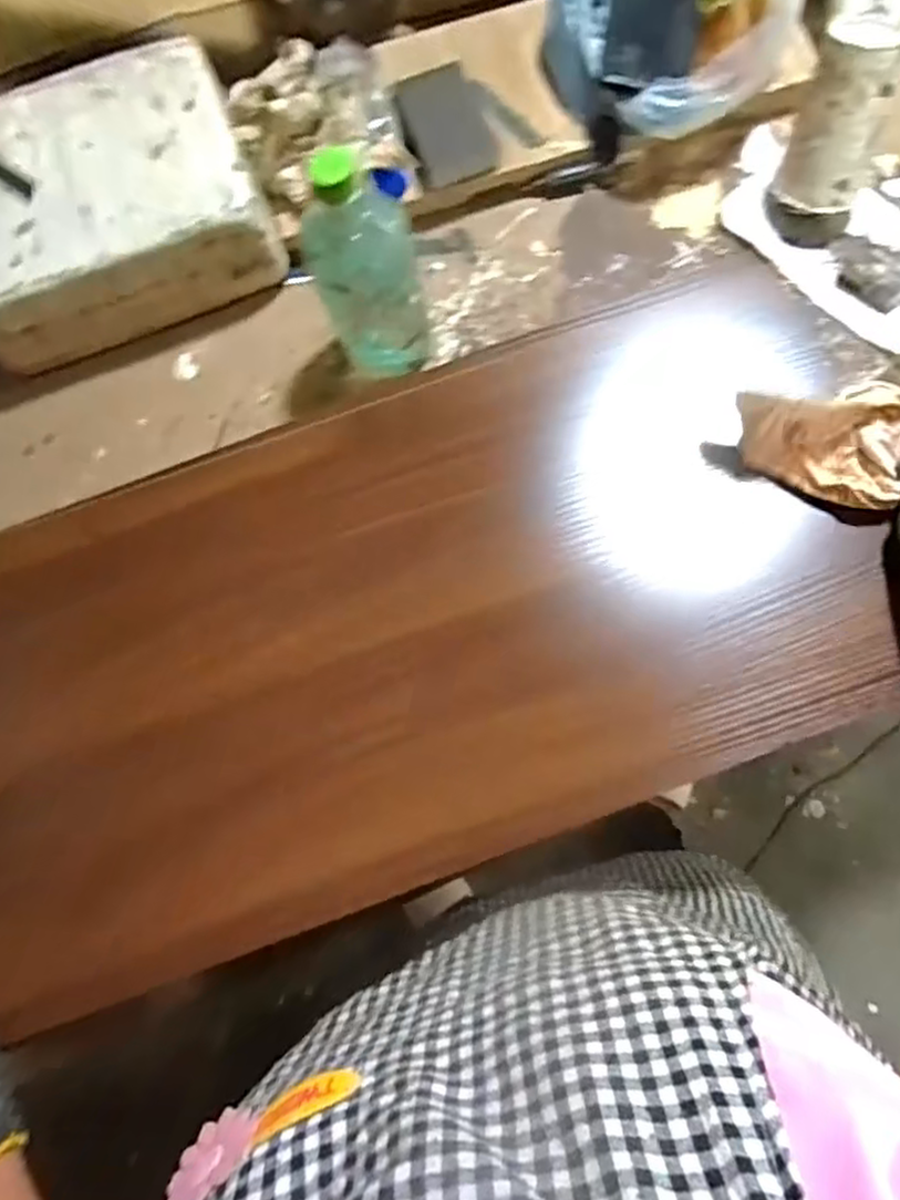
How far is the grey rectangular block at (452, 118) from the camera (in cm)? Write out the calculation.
Endpoints: (425, 71), (468, 181)
Actual span: about 10.2 cm
Span in the image = sqrt((468 - 425)^2 + (181 - 71)^2) = 118 px
Focal length: about 750 px
Distance = focal length * actual span / span in the image = 750 * 10.2 / 118 = 64.8 cm
